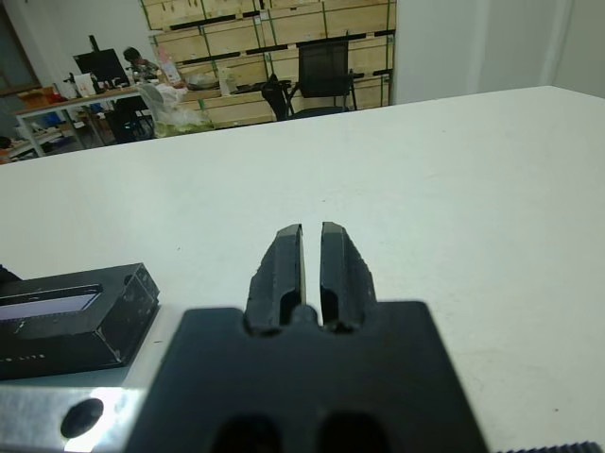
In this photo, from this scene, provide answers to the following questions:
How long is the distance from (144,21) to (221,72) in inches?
30.09

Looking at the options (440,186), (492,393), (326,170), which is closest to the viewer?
(492,393)

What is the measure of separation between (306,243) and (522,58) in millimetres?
2873

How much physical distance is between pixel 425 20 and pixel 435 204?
256.4 centimetres

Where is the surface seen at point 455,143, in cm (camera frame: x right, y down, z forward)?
(18.6, -12.9, 36.5)

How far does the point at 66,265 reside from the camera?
247 mm

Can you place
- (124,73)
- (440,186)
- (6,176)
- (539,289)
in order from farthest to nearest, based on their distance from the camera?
1. (124,73)
2. (6,176)
3. (440,186)
4. (539,289)

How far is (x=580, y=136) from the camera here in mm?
334

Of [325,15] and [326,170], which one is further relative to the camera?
[325,15]

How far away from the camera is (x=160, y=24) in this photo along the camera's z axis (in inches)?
94.83

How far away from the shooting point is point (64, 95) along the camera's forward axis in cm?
302.0

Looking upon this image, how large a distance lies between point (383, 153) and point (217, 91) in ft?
9.096

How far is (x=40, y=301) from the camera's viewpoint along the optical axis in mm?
159

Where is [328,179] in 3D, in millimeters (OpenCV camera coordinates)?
(19, -73, 327)

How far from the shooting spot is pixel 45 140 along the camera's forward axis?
3303mm

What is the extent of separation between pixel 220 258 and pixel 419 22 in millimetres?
2660

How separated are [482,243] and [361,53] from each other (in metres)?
2.665

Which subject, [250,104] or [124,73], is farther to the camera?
[124,73]

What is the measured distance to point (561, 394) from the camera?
0.115 m

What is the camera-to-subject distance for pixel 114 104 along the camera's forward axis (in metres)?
3.181

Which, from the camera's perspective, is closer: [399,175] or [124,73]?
[399,175]

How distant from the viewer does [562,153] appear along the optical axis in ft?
0.990

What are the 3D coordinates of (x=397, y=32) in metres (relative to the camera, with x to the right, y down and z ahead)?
(0.659, -1.631, 2.160)
